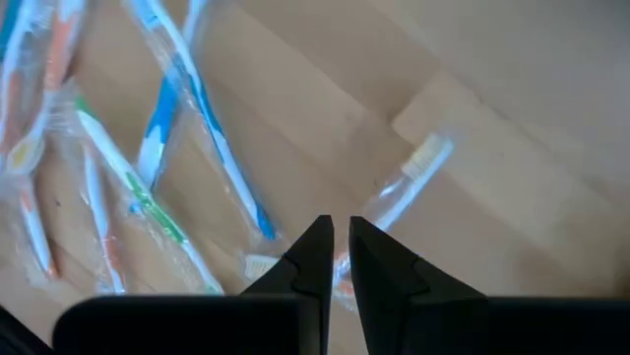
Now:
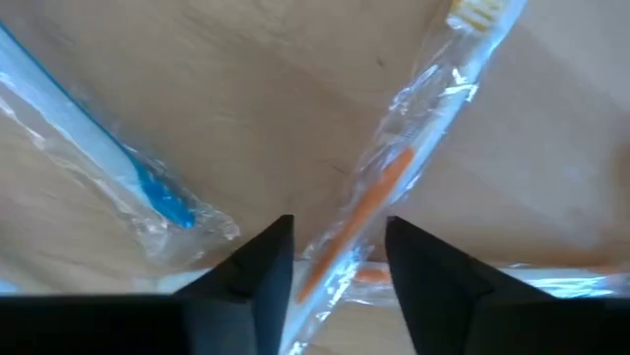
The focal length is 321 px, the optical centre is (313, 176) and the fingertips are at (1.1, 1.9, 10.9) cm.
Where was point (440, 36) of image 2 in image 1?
[398, 175]
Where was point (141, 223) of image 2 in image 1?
[251, 232]
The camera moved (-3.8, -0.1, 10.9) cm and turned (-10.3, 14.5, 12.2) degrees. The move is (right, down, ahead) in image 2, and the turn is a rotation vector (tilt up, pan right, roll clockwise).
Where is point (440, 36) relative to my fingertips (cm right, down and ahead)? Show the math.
Same point in image 1: (398, 175)
Lens distortion: small
With the camera's turn undone = (398, 175) rotated by (10.3, -14.5, -12.2) degrees = (308, 108)
Shift in x = 308 - 440 = -132 px
Pixels from centre = 308 - 313 = -5 px
Depth = (focal length * move right - pixels from centre * move ahead) / shift = (321 * (-3.8) - (-5) * 10.9) / (-132) = (-1219.8 - (-54.5)) / (-132) = -1165.3 / (-132) = 8.8 cm
Right of the camera = (x - centre x) * depth / focal length = (440 - 313) * 8.8 / 321 = 3.5 cm
Down from the camera = (y - centre y) * depth / focal length = (36 - 176) * 8.8 / 321 = -3.8 cm
Offset = (right, down, depth) - fingertips = (3.5, -3.8, 8.8) - (1.1, 1.9, 10.9) = (2.4, -5.7, -2.1) cm
Between the fingers? no
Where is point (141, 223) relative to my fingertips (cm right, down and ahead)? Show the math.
Same point in image 1: (251, 232)
Lens distortion: small
With the camera's turn undone = (251, 232) rotated by (10.3, -14.5, -12.2) degrees = (171, 198)
Shift in x = 171 - 141 = 30 px
Pixels from centre = 171 - 313 = -142 px
Depth = (focal length * move right - pixels from centre * move ahead) / shift = (321 * (-3.8) - (-142) * 10.9) / 30 = (-1219.8 - (-1547.8)) / 30 = 328 / 30 = 10.9 cm
Right of the camera = (x - centre x) * depth / focal length = (141 - 313) * 10.9 / 321 = -5.8 cm
Down from the camera = (y - centre y) * depth / focal length = (223 - 176) * 10.9 / 321 = 1.6 cm
Offset = (right, down, depth) - fingertips = (-5.8, 1.6, 10.9) - (1.1, 1.9, 10.9) = (-6.9, -0.3, 0.0) cm
Between the fingers? no
